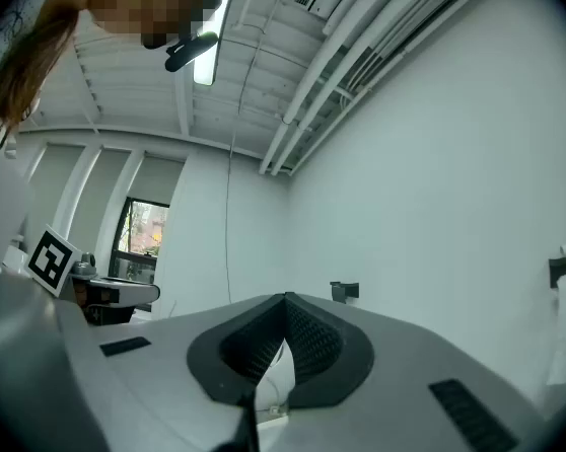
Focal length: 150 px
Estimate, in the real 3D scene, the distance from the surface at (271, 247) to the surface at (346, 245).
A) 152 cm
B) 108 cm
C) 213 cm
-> B)
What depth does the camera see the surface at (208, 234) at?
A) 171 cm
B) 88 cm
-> A)
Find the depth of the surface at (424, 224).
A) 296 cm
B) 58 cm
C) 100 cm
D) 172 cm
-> B)
